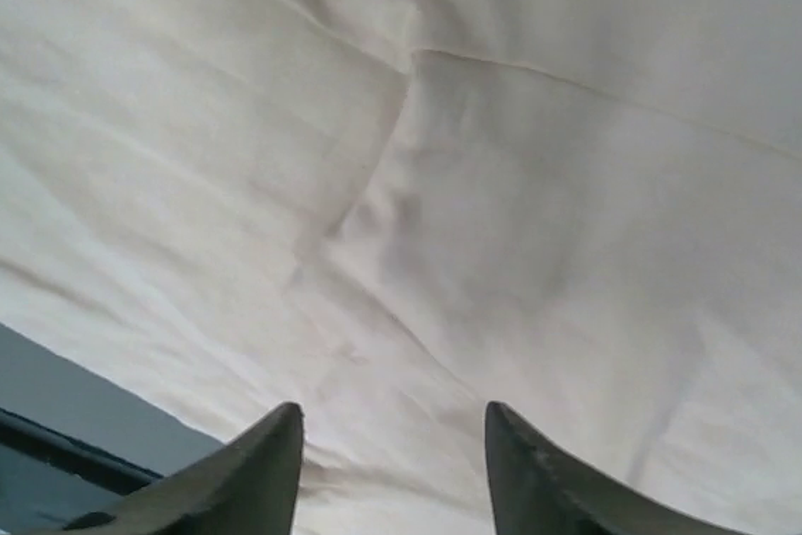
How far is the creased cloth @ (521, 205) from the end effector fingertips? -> 2.9 inches from the fingertips.
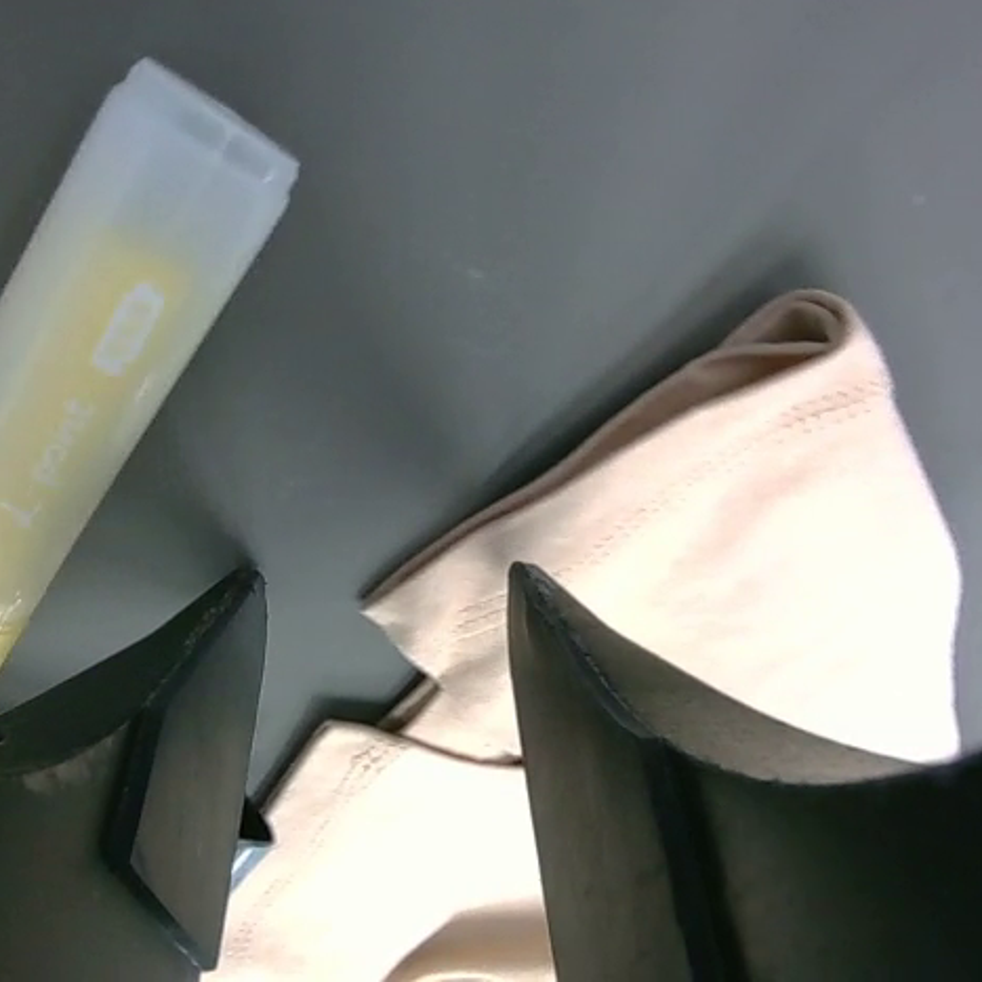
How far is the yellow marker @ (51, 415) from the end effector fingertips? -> 2.7 inches from the fingertips.
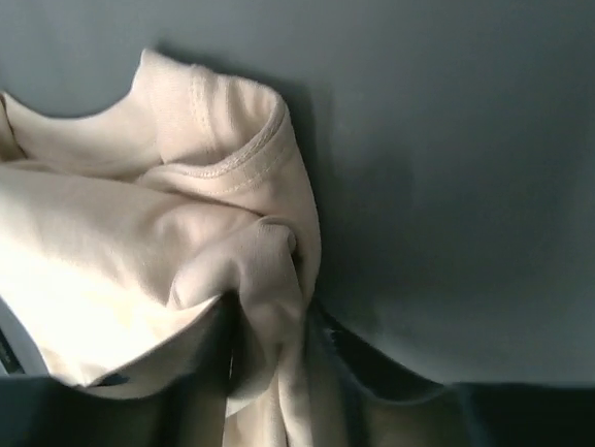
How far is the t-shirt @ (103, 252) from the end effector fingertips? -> 2.8 inches from the fingertips.
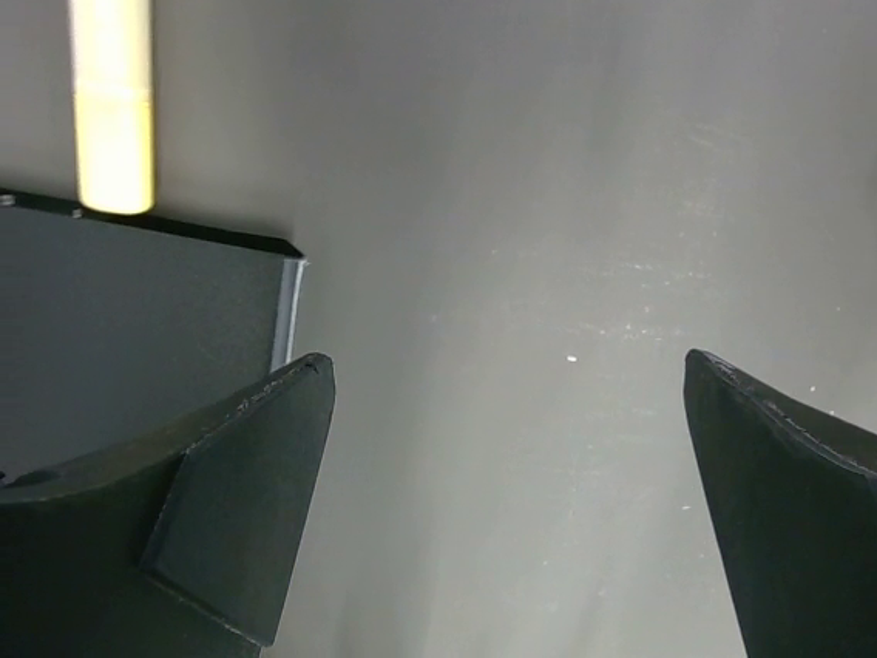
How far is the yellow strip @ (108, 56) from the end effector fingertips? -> 6.8 inches from the fingertips.
